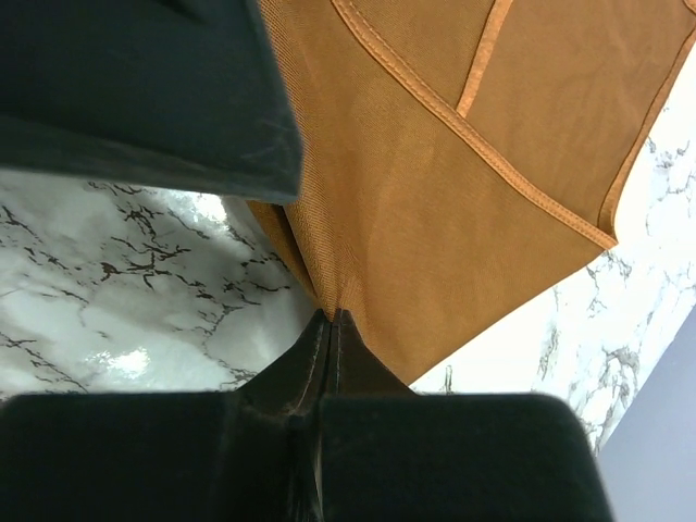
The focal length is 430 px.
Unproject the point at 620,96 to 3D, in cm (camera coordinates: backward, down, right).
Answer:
(-25.1, -9.9, 16.0)

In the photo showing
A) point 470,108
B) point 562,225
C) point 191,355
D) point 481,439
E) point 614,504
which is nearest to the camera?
point 481,439

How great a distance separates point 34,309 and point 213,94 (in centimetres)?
10.0

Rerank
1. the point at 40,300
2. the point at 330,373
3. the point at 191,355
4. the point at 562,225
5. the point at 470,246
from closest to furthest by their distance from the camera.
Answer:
the point at 330,373, the point at 40,300, the point at 191,355, the point at 470,246, the point at 562,225

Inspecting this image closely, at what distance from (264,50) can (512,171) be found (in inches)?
6.80

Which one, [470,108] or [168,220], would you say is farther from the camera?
[470,108]

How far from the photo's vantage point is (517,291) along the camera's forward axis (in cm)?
23.6

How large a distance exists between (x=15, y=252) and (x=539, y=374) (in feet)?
1.002

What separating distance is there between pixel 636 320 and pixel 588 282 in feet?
0.373

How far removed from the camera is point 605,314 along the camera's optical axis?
1.099 feet

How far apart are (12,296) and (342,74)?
124 mm

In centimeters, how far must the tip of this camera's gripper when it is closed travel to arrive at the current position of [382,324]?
4.8

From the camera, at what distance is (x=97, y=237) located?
125 mm

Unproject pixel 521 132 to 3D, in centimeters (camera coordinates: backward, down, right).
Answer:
(-21.0, -6.5, 8.4)

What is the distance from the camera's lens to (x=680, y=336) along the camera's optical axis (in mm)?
456

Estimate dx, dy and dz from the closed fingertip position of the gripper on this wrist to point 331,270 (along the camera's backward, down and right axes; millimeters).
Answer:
(-2, -17, -1)

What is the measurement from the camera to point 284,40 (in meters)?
0.135

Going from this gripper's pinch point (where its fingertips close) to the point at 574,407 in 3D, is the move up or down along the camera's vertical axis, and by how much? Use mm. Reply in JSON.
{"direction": "down", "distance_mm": 101}

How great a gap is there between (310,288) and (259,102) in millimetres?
89

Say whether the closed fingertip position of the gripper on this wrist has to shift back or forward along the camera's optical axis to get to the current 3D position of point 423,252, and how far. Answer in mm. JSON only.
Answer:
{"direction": "forward", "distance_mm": 47}

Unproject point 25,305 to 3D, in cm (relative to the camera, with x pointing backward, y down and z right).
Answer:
(-12.0, 1.2, -9.3)

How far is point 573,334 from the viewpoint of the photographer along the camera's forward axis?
1.029ft

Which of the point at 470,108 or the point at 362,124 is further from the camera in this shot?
the point at 470,108

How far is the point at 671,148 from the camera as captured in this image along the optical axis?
31.3 cm

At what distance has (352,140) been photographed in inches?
6.33

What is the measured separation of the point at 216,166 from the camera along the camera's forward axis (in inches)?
2.59
